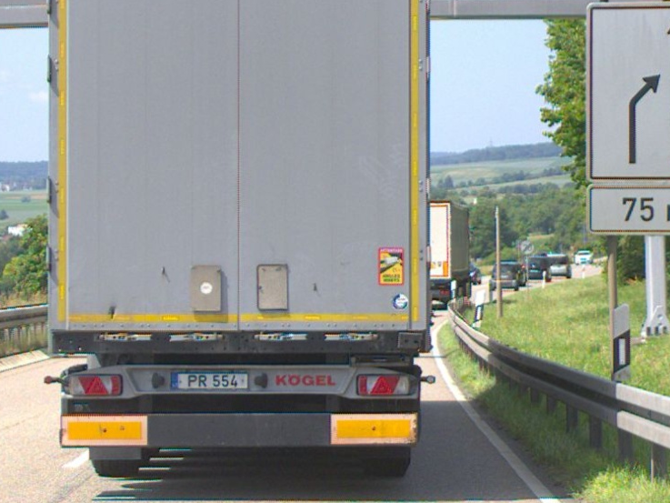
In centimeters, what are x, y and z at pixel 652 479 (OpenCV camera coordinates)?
(214, 153, 2099)

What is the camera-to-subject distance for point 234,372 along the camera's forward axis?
23.7 meters

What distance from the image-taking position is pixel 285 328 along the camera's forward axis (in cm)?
2017

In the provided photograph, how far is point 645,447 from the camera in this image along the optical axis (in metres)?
24.3

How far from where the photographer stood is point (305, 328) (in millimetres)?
20191

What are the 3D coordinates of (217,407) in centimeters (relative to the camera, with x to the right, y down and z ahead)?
(-80, 105, 2118)

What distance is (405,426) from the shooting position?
66.3 ft

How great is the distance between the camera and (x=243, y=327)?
20.1 m

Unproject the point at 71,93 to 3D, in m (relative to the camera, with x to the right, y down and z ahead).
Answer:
(-1.67, -1.00, 19.74)

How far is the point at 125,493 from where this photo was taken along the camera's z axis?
71.8 feet

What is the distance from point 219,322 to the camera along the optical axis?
20048 mm

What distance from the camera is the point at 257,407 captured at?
2275 cm
